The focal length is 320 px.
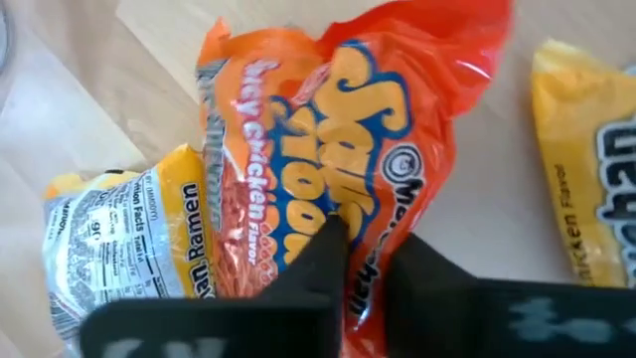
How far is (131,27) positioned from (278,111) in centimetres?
12.3

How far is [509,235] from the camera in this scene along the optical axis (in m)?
0.13

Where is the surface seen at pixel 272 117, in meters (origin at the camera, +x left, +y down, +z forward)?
(0.014, -0.019, 0.101)

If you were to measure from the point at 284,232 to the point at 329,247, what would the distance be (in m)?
0.03

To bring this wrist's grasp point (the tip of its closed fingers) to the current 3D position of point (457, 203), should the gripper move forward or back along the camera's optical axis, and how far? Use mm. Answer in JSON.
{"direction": "forward", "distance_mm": 25}

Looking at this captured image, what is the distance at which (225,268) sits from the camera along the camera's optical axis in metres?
0.12

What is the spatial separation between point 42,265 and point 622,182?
333 millimetres

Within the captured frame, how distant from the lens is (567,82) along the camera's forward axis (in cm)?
10.6

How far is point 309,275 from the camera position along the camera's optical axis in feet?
0.21

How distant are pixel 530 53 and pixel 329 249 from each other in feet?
0.34

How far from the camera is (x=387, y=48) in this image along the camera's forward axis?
0.08m

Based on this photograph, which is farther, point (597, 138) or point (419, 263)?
point (597, 138)

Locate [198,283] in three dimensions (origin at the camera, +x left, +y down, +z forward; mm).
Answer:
(53, 46, 143)

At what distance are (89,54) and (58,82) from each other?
3.3 centimetres

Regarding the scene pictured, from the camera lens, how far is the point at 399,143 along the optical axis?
3.18 inches

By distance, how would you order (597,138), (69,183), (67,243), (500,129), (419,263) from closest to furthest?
(419,263) < (597,138) < (500,129) < (67,243) < (69,183)

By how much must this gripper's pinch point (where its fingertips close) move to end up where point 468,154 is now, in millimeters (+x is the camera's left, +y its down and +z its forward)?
(-51, -29, 20)

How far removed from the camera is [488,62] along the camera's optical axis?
79 millimetres

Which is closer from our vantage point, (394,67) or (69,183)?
(394,67)

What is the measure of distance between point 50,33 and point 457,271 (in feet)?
0.80

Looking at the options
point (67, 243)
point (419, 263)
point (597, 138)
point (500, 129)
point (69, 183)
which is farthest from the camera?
point (69, 183)

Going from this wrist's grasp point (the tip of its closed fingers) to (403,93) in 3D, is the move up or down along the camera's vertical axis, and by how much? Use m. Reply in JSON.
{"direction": "up", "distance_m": 0.040}

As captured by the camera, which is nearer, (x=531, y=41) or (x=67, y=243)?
(x=531, y=41)

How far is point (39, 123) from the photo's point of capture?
20.5 cm

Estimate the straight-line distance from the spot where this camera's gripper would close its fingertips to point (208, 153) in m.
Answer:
0.06

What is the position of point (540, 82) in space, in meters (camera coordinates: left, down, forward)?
(-0.077, -0.033, 0.109)

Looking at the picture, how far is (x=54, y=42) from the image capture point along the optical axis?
187 millimetres
